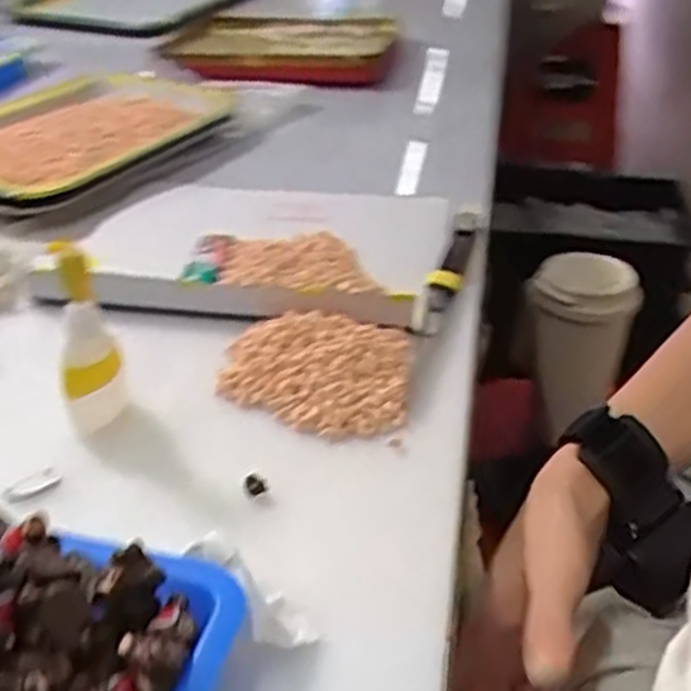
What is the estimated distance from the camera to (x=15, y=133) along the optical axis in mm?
738

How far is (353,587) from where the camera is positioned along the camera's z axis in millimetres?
347

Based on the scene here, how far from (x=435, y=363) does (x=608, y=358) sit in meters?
0.391

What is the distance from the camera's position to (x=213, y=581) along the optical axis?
0.308 metres

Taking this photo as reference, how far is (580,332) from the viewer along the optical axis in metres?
0.813

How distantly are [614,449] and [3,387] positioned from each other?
327 mm

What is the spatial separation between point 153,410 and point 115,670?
0.182 metres

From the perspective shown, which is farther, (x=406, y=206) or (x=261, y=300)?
(x=406, y=206)

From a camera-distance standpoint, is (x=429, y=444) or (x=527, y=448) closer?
(x=429, y=444)

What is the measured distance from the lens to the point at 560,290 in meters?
0.790

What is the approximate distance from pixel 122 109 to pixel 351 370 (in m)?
0.477

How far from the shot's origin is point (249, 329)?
1.592 feet

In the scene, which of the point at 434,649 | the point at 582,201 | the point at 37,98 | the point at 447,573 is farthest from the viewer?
the point at 582,201

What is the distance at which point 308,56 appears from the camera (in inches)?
38.29

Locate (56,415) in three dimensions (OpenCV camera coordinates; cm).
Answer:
(-17.1, 4.1, 51.3)

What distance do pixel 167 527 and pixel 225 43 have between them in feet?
2.507

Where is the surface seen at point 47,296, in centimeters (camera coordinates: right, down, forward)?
(-17.6, -2.9, 51.6)

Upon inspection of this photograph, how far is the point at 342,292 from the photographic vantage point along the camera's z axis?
50.3cm

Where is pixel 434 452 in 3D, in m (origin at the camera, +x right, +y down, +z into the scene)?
(0.042, 0.050, 0.412)

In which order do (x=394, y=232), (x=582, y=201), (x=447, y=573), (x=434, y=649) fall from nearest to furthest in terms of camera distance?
(x=434, y=649) < (x=447, y=573) < (x=394, y=232) < (x=582, y=201)

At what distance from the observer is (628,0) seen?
7.632ft

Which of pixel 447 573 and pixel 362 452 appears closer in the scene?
pixel 447 573

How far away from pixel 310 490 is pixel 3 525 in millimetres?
133
